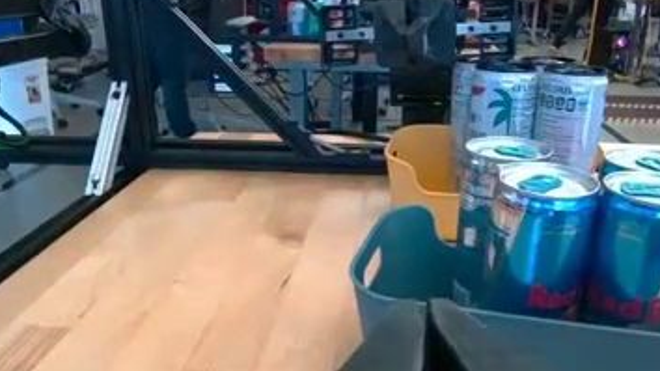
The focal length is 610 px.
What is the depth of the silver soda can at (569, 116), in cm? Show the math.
Actual span ~ 5.6 cm
Edge pixels: (535, 112), (602, 120)
Span in pixels = sqrt((602 - 535)**2 + (120 - 112)**2) = 67 px
Depth = focal length * actual span / span in pixels = 610 * 5.6 / 67 = 51.0 cm
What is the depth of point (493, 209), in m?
0.309
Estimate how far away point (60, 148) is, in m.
0.819
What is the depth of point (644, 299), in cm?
28.5
